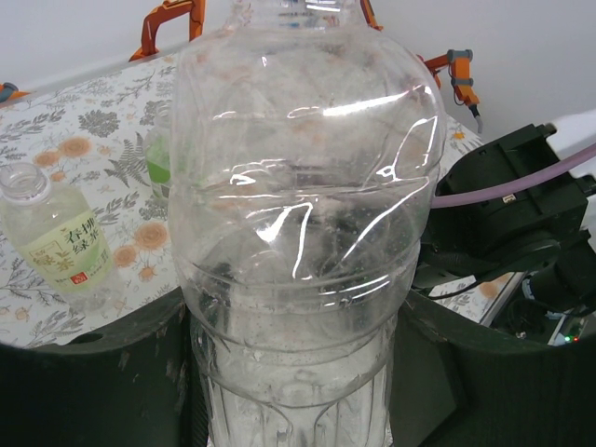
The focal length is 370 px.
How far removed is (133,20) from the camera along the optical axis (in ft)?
2.103

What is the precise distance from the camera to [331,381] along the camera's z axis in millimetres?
100

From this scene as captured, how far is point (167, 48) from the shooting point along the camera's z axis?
718mm

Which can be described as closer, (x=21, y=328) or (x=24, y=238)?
(x=24, y=238)

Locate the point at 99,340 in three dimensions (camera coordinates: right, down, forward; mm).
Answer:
(-38, 23, 71)

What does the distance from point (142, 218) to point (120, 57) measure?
37.0 cm

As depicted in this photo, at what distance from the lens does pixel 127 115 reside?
1.928ft

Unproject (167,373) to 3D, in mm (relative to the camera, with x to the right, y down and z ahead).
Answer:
(-29, 34, 83)

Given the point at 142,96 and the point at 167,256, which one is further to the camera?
the point at 142,96

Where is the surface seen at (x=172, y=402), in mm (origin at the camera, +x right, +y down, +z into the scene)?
(-29, 42, 86)

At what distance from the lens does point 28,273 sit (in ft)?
1.396

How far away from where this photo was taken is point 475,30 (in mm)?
700

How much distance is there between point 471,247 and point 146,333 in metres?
0.242

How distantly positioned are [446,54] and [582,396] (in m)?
0.864

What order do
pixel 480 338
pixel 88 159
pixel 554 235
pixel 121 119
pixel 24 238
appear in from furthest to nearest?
pixel 121 119, pixel 88 159, pixel 24 238, pixel 554 235, pixel 480 338

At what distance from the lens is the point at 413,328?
90 mm

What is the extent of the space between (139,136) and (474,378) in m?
0.600

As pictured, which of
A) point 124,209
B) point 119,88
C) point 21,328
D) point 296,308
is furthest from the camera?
point 119,88

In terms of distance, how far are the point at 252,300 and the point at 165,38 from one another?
2.506 ft

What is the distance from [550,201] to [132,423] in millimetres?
247

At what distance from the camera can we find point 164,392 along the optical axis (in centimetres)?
8.1

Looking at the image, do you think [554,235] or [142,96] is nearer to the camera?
[554,235]

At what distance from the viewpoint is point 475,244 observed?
0.253 m
